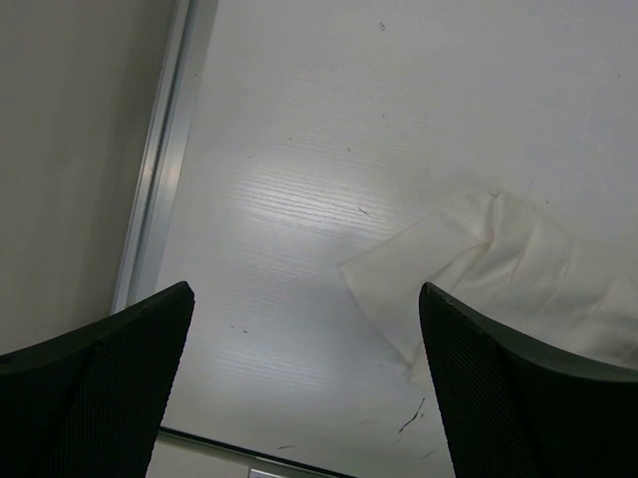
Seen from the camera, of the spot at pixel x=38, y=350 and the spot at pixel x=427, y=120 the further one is the spot at pixel x=427, y=120.
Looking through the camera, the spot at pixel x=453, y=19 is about 34.8 cm away.
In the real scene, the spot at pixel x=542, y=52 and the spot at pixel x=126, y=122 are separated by 38.7 cm, point to point.
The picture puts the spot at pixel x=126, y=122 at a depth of 36.9 cm.
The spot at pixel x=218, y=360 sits 36.7 cm from the camera.
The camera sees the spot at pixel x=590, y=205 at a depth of 34.4 cm.
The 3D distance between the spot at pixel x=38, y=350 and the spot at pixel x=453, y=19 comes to 39.1 cm.
